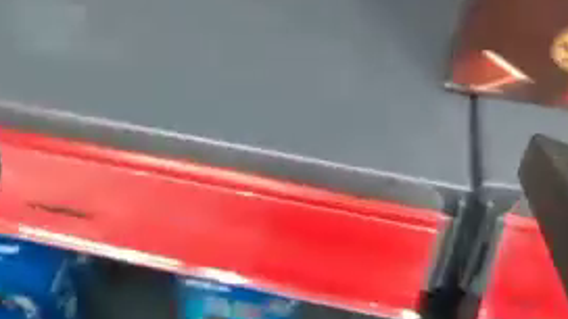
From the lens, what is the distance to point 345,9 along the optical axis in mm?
289

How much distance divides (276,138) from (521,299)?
3.85 inches

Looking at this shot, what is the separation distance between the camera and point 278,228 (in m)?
0.236

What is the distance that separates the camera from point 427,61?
269mm

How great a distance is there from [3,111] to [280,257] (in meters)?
0.112

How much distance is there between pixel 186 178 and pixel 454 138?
92 mm

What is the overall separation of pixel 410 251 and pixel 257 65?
0.089 meters

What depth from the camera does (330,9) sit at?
0.945 feet

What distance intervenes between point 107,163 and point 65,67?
4.6 centimetres

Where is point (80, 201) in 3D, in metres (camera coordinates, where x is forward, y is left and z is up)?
(0.243, 0.074, -0.015)

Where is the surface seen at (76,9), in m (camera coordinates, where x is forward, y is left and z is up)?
(0.278, 0.087, 0.062)

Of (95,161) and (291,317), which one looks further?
(291,317)

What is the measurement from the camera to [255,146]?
0.758ft

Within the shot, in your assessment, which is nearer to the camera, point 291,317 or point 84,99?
point 84,99

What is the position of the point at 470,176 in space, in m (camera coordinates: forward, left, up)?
(0.230, -0.060, -0.006)

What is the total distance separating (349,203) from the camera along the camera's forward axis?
0.228 m

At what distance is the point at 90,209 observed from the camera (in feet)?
0.802

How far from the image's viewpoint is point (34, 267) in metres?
0.511

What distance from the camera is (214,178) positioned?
0.760 feet

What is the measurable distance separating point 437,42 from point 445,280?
0.095m
